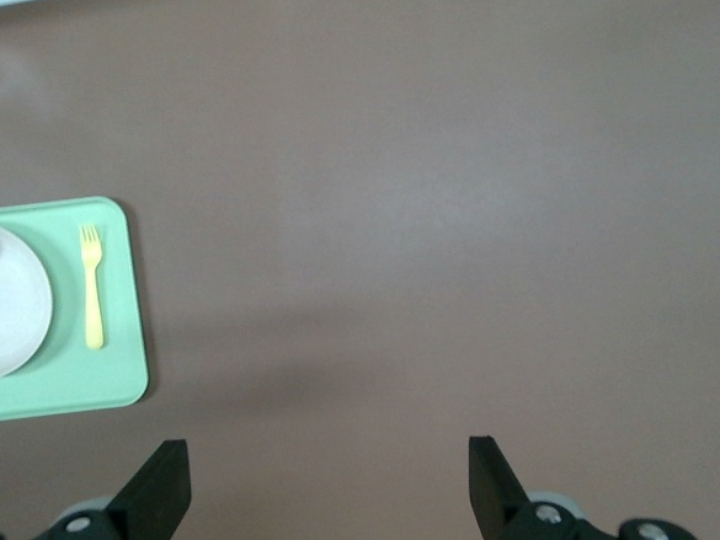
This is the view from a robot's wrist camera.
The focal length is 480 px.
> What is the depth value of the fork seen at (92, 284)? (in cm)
60.0cm
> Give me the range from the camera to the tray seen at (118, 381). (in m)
0.605m
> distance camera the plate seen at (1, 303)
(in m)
0.599m
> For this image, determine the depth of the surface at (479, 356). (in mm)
609mm
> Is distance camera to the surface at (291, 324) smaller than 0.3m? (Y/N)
N
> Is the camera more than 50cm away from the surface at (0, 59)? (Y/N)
Y
